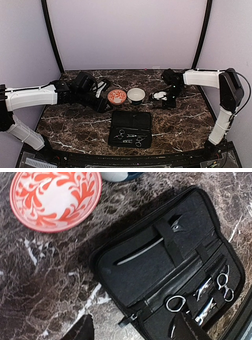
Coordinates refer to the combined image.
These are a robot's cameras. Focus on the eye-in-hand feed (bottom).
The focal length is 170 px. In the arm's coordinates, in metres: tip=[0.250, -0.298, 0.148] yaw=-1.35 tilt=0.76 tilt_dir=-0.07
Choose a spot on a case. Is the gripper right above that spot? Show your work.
Case: at (140, 266)
Going straight down, the gripper lands at: (108, 301)
Gap right in the image ≈ 0.040 m
Gap up in the image ≈ 0.046 m
Image right, in the arm's axes = (cos(yaw), sin(yaw)) = (cos(-1.35), sin(-1.35)) = (0.219, -0.976)
Image up, in the arm's axes = (-sin(yaw), cos(yaw)) = (0.976, 0.219)
Move = gap right * image right + gap up * image up = 0.040 * (0.219, -0.976) + 0.046 * (0.976, 0.219) = (0.054, -0.029) m
Target = tip + move = (0.250, -0.298) + (0.054, -0.029) = (0.304, -0.327) m
Distance to move = sqrt(0.054^2 + (-0.029)^2) = 0.061 m
Lined up (within 0.02 m)? 0.061 >= 0.02, so no
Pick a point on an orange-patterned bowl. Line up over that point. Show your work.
Orange-patterned bowl: at (56, 188)
Going straight down, the gripper lands at: (108, 301)
Gap right in the image ≈ -0.082 m
Gap up in the image ≈ 0.152 m
Image right, in the arm's axes = (cos(yaw), sin(yaw)) = (cos(-1.35), sin(-1.35)) = (0.219, -0.976)
Image up, in the arm's axes = (-sin(yaw), cos(yaw)) = (0.976, 0.219)
Move = gap right * image right + gap up * image up = -0.082 * (0.219, -0.976) + 0.152 * (0.976, 0.219) = (0.130, 0.113) m
Target = tip + move = (0.250, -0.298) + (0.130, 0.113) = (0.380, -0.185) m
Distance to move = sqrt(0.130^2 + 0.113^2) = 0.172 m
Already lined up (within 0.02 m)? 0.172 >= 0.02, so no
